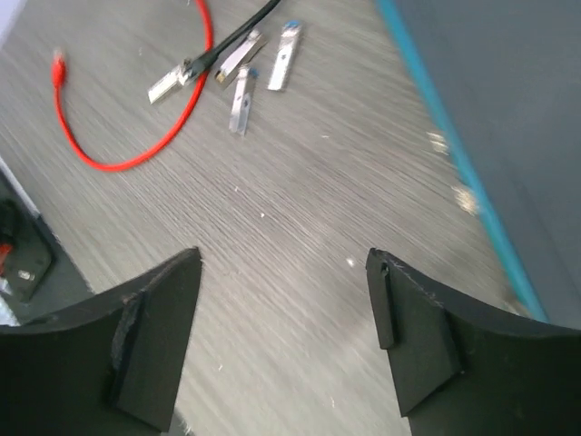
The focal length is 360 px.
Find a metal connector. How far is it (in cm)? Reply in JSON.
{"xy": [255, 41], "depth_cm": 30.0}
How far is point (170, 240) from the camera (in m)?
0.317
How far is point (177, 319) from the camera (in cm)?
11.9
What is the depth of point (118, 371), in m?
0.079
